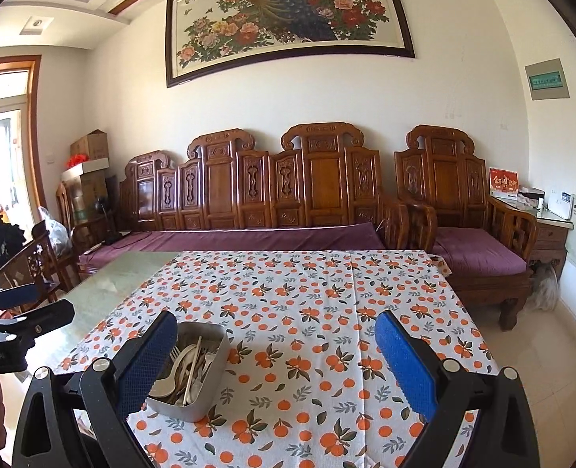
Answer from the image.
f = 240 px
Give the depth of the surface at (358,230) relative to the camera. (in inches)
about 53.3 in

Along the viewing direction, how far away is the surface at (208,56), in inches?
about 54.1 in

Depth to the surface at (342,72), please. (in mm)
about 1310 mm

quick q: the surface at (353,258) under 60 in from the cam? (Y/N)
Y

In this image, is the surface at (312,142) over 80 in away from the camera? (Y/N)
N

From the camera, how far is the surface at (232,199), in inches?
about 63.3 in

